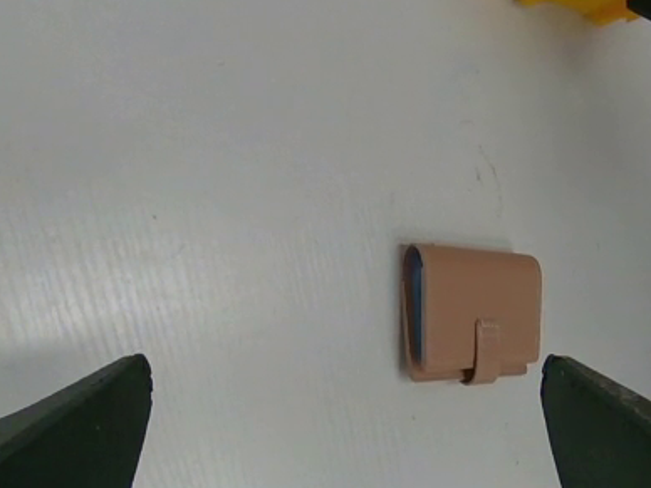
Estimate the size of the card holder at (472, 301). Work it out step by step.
True span ≈ 7.8 cm
Edge pixels: (469, 383), (472, 250)
Span in the image = √((472 − 469)² + (383 − 250)²) = 133 px
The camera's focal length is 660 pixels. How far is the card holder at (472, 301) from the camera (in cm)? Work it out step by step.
Distance = focal length × true span / span in the image = 660 × 7.8 / 133 = 38.7 cm
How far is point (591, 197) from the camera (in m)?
0.502
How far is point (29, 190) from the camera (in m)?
0.256
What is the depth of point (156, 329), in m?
0.287
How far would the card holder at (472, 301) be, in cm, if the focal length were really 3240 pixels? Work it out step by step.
Distance = focal length × true span / span in the image = 3240 × 7.8 / 133 = 190.0 cm
